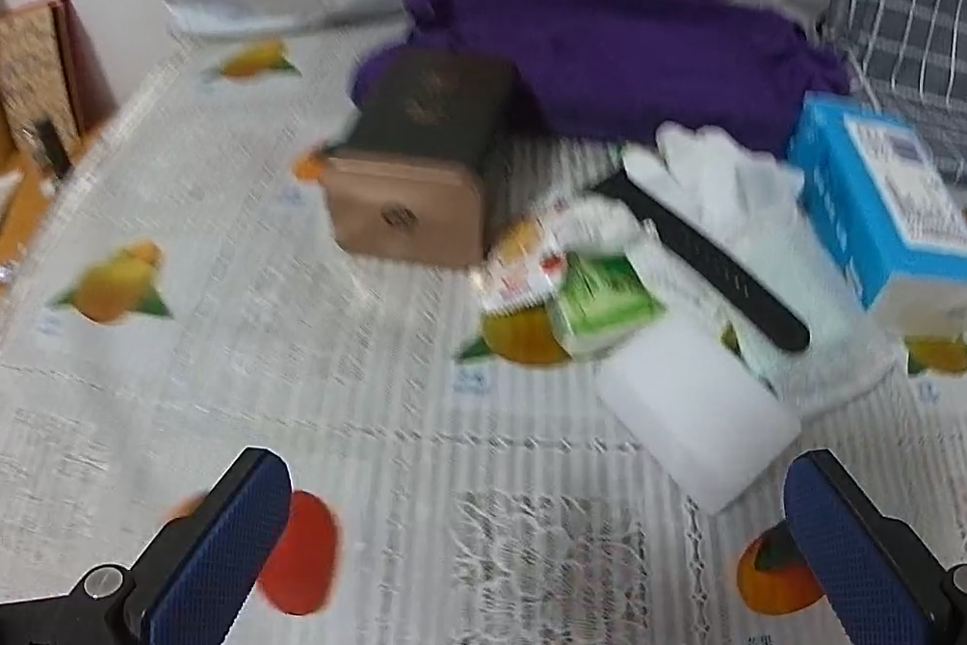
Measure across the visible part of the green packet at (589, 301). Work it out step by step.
Real span ≈ 4.8 cm
Opposite edges: (551, 327), (635, 270)
Span in the image = √((635 − 551)² + (327 − 270)²) = 102 px
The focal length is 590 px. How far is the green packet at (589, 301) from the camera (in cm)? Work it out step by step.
Distance = focal length × real span ÷ span in the image = 590 × 4.8 ÷ 102 = 27.8 cm
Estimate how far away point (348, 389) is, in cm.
25.9
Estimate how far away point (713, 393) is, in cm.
23.7
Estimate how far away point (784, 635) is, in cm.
19.9
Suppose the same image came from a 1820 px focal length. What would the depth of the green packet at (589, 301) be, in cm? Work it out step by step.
Distance = focal length × real span ÷ span in the image = 1820 × 4.8 ÷ 102 = 85.6 cm
